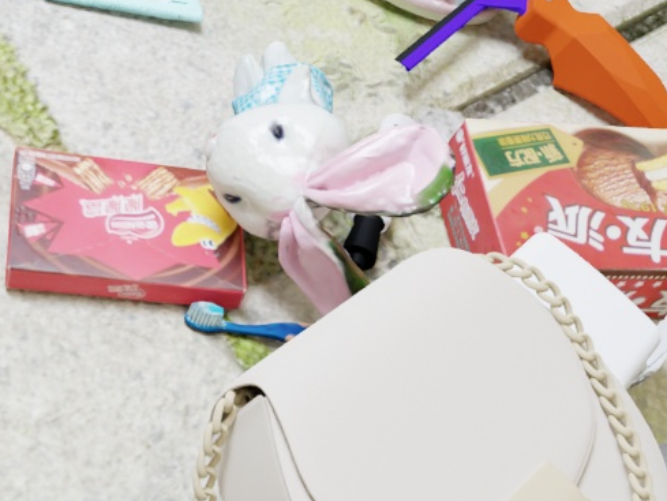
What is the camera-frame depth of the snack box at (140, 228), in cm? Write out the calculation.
Opposite edges: (8, 217), (243, 240)
Actual size across the line of sight ≈ 13.5 cm
Apparent size = √((243 - 8)² + (240 - 217)²) = 236 px
Focal length ≈ 1250 px
Distance from the camera = focal length × actual size / apparent size = 1250 × 13.5 / 236 = 71.5 cm
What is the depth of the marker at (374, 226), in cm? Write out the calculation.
Opposite edges: (400, 113), (356, 267)
Actual size across the line of sight ≈ 10.0 cm
Apparent size = √((400 - 356)² + (267 - 113)²) = 160 px
Distance from the camera = focal length × actual size / apparent size = 1250 × 10.0 / 160 = 78.1 cm
